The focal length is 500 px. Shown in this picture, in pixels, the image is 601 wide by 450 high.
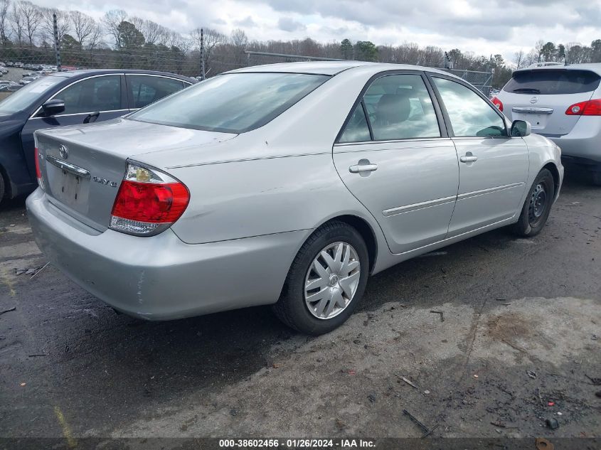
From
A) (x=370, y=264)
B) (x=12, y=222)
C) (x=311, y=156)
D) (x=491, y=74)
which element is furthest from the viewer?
(x=491, y=74)

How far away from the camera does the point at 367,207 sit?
10.1ft

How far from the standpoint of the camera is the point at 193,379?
2697 mm

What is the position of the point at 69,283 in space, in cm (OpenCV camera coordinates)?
(-177, 45, 384)

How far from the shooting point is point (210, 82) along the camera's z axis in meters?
3.80

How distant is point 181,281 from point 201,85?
1.95 meters

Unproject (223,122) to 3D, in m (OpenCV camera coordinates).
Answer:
(-0.45, -0.60, 2.93)

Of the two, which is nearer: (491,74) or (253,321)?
(253,321)

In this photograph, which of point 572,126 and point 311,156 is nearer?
point 311,156

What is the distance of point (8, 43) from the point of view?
11.8 meters

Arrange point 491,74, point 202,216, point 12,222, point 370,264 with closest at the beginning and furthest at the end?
point 202,216 < point 370,264 < point 12,222 < point 491,74

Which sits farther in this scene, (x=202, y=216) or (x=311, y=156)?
(x=311, y=156)

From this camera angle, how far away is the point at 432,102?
3.77m

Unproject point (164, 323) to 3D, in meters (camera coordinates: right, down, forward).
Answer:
(-0.89, 0.65, 3.29)

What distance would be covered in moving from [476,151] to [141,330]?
2.80 m

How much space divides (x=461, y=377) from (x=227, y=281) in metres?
1.38

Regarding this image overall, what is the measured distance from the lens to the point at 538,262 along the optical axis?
452cm

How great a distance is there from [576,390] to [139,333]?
254 centimetres

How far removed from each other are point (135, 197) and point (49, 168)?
104 centimetres

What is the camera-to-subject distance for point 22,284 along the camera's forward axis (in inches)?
151

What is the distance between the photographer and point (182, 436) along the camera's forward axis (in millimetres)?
2266

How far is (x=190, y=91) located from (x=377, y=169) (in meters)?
1.59

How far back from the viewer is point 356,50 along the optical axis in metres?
17.5
